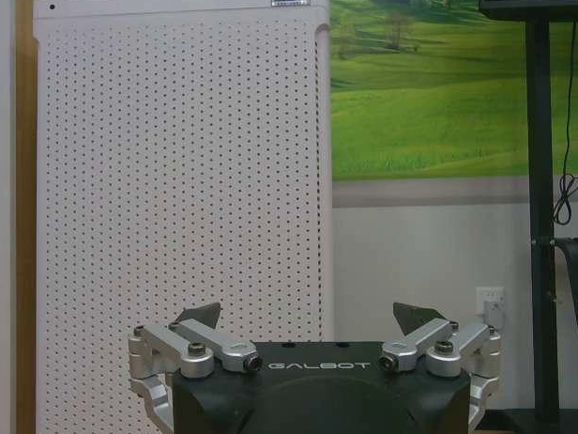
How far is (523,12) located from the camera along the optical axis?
0.922 m

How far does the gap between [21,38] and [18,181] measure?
11.65 inches

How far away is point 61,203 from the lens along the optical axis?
2.201 ft

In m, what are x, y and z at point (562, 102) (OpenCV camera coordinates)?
(0.838, -0.350, 1.134)

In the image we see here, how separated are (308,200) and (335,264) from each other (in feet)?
1.833

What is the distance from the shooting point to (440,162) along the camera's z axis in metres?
1.153

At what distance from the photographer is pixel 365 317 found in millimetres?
1153

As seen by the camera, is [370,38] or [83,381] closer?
[83,381]

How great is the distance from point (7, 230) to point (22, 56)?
359mm

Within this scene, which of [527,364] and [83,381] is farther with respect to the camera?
[527,364]

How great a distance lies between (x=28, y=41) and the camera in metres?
0.777

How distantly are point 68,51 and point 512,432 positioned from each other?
58.71 inches

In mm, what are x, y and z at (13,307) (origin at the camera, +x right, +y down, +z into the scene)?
(-540, 178, 714)

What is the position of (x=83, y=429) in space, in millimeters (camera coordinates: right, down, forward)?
(-369, 382, 650)

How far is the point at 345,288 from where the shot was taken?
1161mm

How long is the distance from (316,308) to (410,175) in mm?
682

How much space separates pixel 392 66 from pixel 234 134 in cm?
74.6

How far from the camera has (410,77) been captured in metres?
1.170

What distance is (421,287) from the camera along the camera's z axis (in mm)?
1144

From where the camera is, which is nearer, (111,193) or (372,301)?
(111,193)

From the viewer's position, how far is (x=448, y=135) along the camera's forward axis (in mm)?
1155
